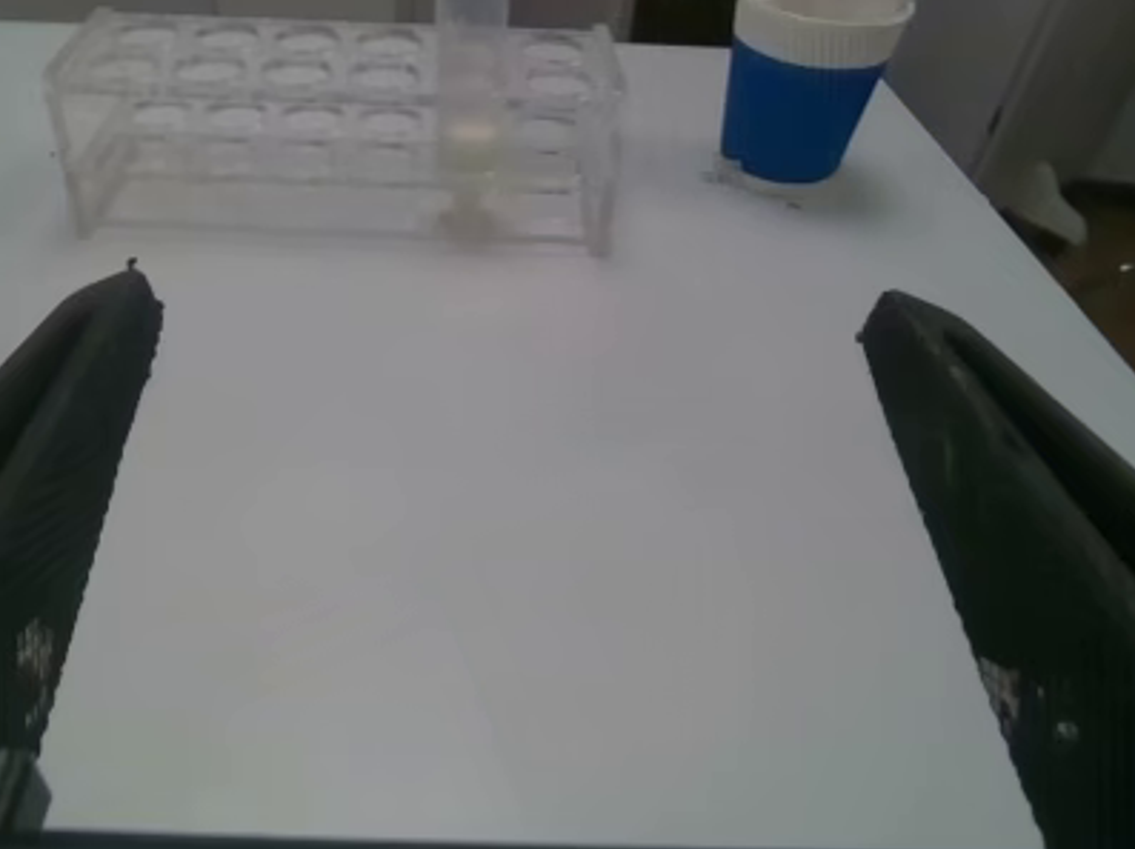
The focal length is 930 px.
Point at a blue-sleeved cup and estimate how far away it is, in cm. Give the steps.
Pixel: (830, 47)
Edge pixels: (729, 69), (876, 85)
Size in the image = sqrt((876 - 729)^2 + (85 - 69)^2) = 148 px
Physical size: about 6.5 cm
Depth = focal length * physical size / size in the image = 930 * 6.5 / 148 = 40.8 cm
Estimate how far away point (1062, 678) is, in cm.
8.3
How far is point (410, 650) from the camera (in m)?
0.26
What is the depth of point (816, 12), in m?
0.43
